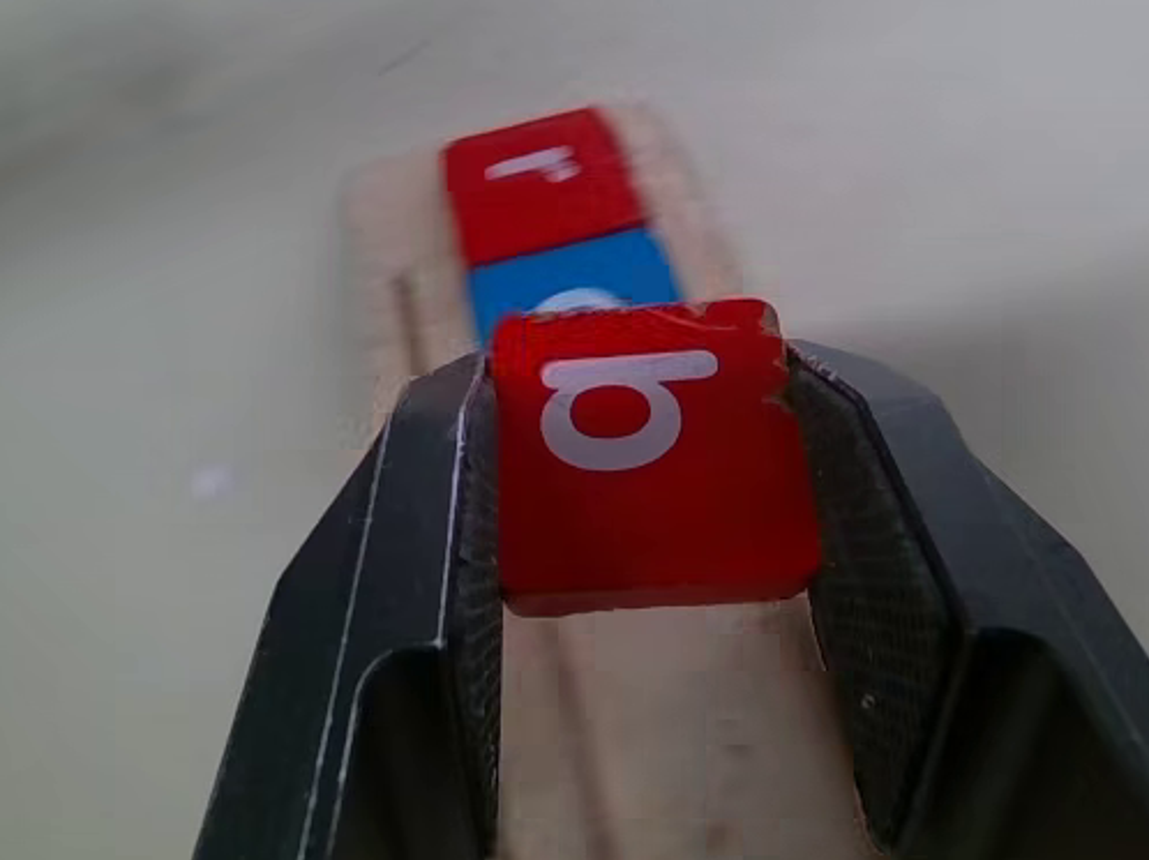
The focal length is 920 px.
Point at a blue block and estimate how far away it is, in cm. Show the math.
Pixel: (617, 268)
Edge pixels: (474, 305), (665, 262)
Apparent span = √((665 − 474)² + (305 − 262)²) = 196 px
True span ≈ 3.1 cm
Distance from the camera = focal length × true span ÷ apparent span = 920 × 3.1 ÷ 196 = 14.6 cm
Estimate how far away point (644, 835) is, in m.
0.10
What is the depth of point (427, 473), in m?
0.07
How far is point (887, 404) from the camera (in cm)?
7.7
